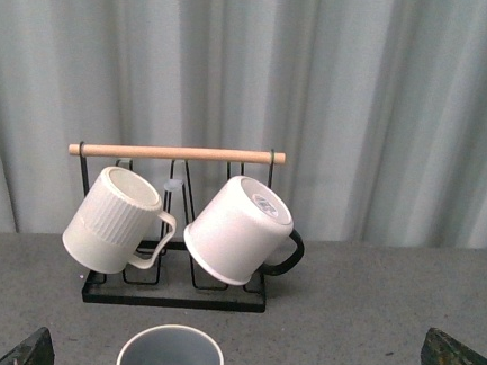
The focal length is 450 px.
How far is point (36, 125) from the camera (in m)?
0.62
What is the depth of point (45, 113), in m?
0.61
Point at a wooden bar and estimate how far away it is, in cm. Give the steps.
Pixel: (115, 151)
Opposite edges: (69, 148), (284, 158)
Span in pixels = √((284 − 69)² + (158 − 148)²) = 215 px
Real span ≈ 24.6 cm
Distance from the camera = focal length × real span / span in pixels = 450 × 24.6 / 215 = 51.5 cm
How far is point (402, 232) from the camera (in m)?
0.70
